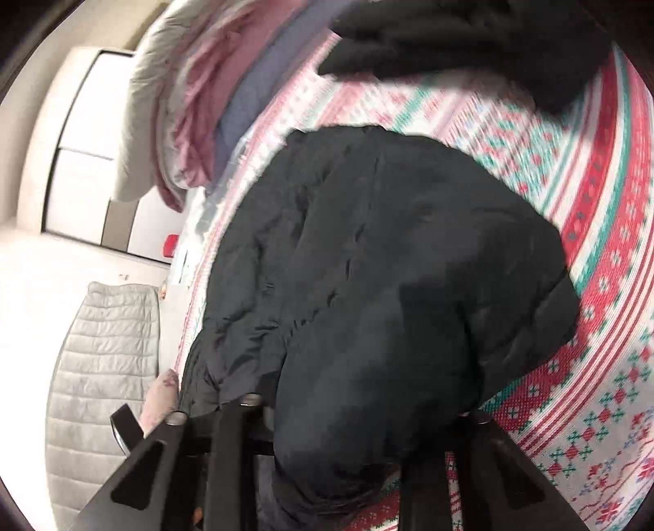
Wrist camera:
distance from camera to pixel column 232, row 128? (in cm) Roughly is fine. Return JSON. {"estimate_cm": 49}
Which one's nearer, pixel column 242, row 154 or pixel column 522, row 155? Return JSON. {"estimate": "pixel column 522, row 155"}
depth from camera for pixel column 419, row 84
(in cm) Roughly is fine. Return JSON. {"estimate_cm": 17}
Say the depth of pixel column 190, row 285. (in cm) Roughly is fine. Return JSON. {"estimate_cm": 70}
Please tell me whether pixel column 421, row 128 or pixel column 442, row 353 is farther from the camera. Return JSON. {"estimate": "pixel column 421, row 128"}
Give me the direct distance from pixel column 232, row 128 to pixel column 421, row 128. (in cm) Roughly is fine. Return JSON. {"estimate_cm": 52}
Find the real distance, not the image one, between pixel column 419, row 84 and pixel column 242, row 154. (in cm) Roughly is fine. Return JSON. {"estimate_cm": 47}
